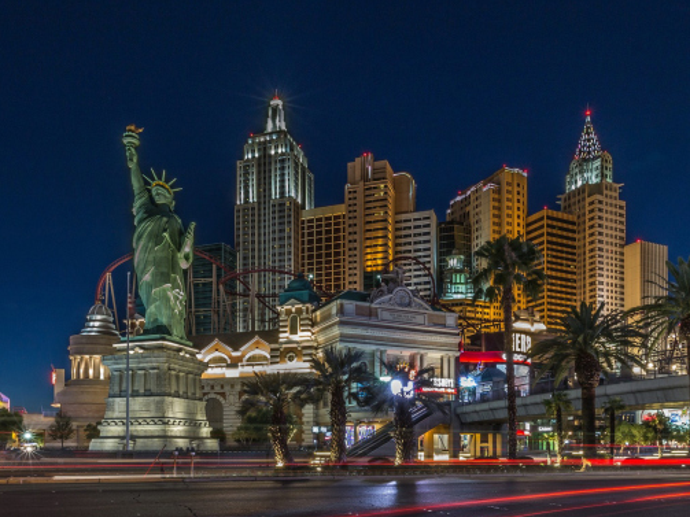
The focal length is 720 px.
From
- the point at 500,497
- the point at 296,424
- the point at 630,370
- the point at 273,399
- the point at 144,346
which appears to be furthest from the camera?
the point at 296,424

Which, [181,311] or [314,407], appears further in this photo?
[314,407]

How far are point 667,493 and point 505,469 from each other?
10.9 meters

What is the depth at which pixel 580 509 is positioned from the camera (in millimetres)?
18983

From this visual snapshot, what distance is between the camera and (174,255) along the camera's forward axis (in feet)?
211

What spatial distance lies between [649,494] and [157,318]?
158 feet

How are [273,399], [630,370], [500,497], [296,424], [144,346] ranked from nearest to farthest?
[500,497] → [273,399] → [630,370] → [144,346] → [296,424]

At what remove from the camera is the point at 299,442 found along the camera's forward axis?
78.5 m

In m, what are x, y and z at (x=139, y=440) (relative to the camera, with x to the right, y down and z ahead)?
(-17.03, 15.12, 57.81)

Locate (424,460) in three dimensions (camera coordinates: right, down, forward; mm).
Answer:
(5178, 13240, 47102)

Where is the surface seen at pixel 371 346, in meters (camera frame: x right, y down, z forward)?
(2.82, 9.74, 79.39)

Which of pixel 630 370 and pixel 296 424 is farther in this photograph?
pixel 296 424

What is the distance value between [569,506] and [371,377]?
81.1 feet

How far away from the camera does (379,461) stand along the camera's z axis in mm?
41822

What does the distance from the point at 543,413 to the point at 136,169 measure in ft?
133

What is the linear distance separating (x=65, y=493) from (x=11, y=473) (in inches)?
548

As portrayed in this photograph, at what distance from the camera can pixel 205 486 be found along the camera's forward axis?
2512 centimetres

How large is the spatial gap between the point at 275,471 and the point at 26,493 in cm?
1336

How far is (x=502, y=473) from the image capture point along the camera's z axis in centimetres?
3337

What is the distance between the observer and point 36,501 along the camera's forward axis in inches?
733

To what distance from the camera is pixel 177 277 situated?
214ft

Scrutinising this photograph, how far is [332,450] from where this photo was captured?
38.7 metres
